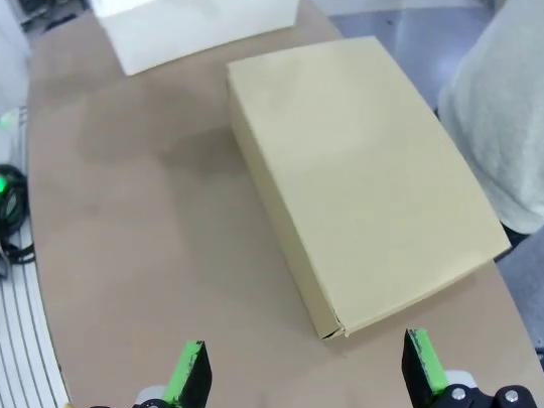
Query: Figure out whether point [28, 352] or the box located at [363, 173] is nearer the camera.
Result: box located at [363, 173]
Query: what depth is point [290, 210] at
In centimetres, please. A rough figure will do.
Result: 35
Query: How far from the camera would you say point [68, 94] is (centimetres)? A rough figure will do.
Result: 57
